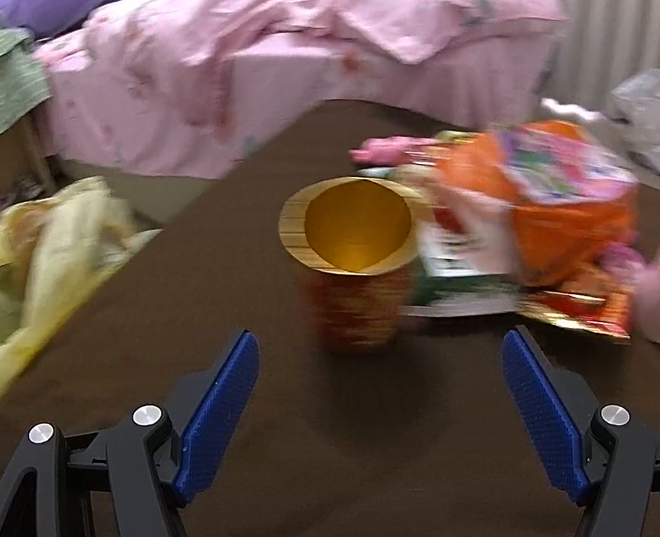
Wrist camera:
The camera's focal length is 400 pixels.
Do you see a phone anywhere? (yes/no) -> no
